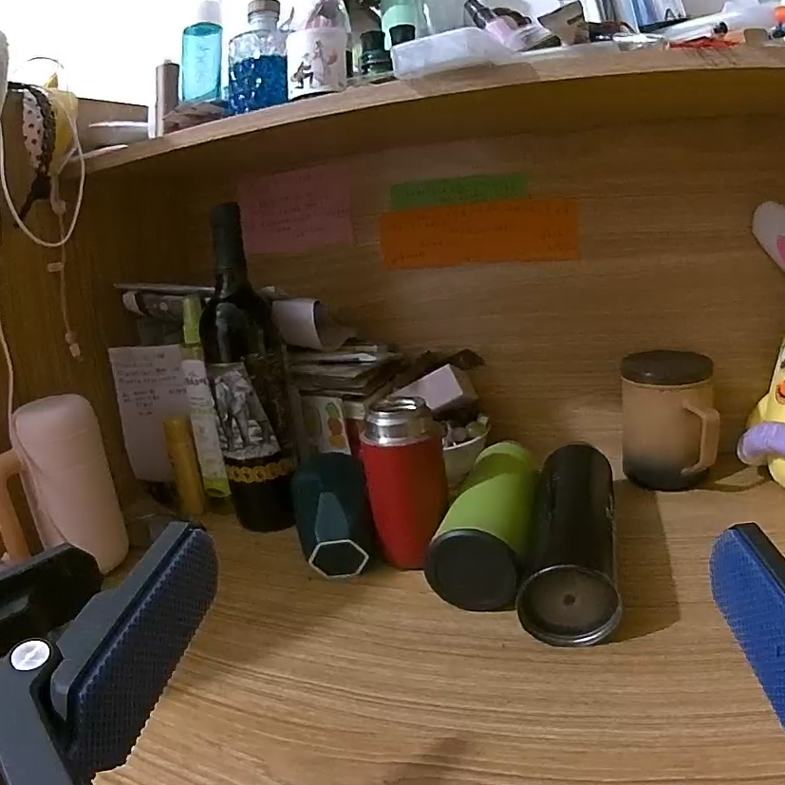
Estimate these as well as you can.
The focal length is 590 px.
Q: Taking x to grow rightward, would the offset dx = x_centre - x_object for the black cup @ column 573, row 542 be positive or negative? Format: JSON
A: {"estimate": "negative"}
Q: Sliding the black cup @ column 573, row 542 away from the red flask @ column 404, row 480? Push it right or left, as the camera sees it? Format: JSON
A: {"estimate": "right"}
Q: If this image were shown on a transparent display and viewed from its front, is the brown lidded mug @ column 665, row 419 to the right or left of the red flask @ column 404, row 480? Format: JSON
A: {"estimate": "right"}
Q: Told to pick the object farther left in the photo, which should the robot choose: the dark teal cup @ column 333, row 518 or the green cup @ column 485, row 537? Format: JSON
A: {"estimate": "the dark teal cup"}
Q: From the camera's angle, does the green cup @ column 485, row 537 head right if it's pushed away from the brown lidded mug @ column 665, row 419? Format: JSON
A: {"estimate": "no"}
